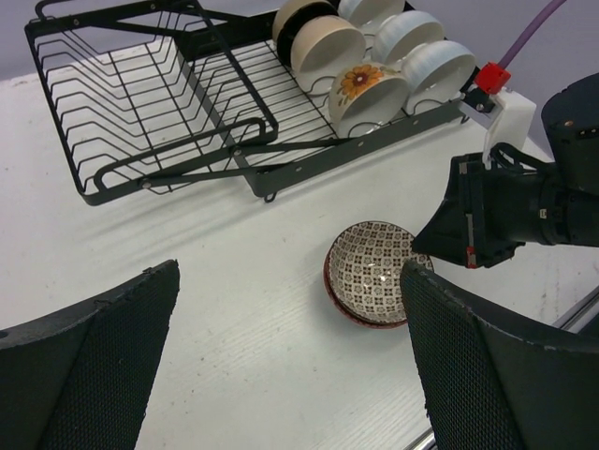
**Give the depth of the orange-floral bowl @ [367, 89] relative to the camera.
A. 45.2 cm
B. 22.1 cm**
A

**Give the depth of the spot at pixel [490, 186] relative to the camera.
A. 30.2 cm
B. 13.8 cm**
A

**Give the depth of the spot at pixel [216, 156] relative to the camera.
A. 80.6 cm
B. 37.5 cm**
B

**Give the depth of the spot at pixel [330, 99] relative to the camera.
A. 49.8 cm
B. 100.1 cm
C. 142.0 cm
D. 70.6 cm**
A

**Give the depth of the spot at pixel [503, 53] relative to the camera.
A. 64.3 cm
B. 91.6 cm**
A

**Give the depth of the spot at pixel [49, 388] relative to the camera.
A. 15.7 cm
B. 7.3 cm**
B

